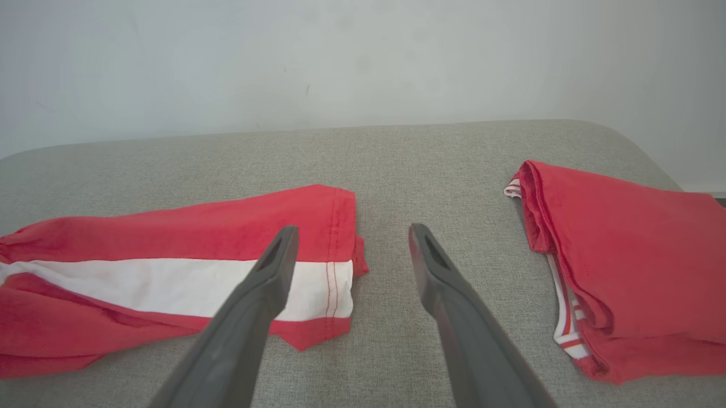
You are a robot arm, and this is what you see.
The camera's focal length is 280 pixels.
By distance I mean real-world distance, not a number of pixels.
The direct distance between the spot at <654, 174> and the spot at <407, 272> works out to 32.6 centimetres.
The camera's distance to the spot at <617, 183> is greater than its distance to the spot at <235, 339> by 18.3 centimetres.
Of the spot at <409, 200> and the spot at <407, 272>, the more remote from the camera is the spot at <409, 200>.
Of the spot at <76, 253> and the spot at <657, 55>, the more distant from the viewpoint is the spot at <657, 55>.
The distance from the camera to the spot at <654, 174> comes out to 30.4 centimetres.
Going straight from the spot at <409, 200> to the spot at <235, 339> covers 22.9 centimetres.
